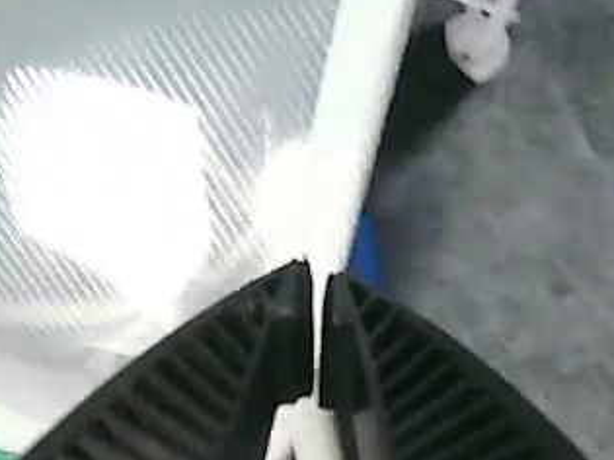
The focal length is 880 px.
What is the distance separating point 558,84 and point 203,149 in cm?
7.3

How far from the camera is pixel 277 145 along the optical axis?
0.543ft

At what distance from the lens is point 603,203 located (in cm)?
18.0

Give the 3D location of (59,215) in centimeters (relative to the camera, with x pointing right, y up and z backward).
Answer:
(-4.9, 0.3, -18.0)

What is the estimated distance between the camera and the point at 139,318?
0.182m

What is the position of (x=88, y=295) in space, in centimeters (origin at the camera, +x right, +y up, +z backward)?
(-4.3, -1.3, -18.3)

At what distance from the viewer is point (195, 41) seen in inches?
6.49

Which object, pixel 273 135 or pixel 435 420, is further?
pixel 273 135

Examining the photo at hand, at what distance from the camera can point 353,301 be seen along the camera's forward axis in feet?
0.399

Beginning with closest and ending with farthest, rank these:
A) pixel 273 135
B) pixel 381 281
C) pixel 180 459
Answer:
pixel 180 459 < pixel 273 135 < pixel 381 281

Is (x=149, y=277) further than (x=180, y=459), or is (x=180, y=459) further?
(x=149, y=277)

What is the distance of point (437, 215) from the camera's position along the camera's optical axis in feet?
0.609

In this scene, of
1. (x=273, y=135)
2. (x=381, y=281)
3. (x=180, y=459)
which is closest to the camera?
(x=180, y=459)

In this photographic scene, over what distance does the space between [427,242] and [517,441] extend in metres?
0.094

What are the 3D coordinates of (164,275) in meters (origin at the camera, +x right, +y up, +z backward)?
(-0.028, -0.009, -0.178)

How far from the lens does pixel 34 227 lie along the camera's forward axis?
18.2cm

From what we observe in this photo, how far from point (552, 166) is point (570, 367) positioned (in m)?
0.046

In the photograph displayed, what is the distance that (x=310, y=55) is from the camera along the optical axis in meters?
0.160

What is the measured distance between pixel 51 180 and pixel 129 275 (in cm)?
2.4

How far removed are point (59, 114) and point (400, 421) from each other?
0.340ft

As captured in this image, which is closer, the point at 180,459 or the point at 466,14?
the point at 180,459

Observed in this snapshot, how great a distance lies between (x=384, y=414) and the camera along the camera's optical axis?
0.101 m

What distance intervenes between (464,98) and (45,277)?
92 millimetres
